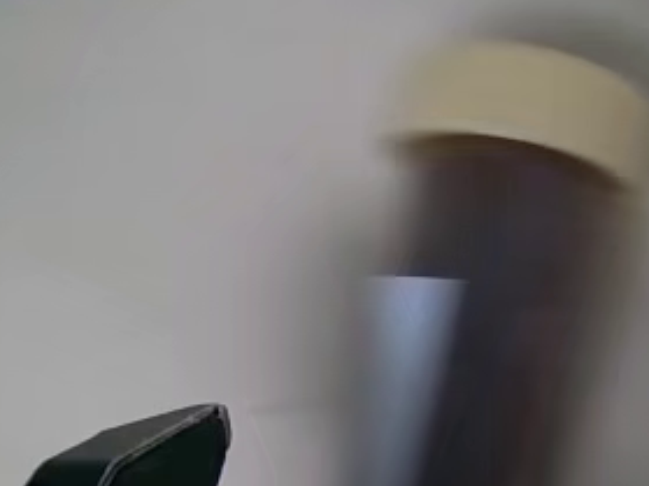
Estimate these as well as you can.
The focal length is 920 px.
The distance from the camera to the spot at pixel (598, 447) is 12.2 centimeters.
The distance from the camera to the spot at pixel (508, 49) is 12.4 centimeters.
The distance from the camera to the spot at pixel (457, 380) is 11.5 centimeters.
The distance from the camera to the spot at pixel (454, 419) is 11.4 centimeters.
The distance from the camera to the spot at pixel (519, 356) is 11.4 centimeters.
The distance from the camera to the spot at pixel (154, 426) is 8.9 centimeters.
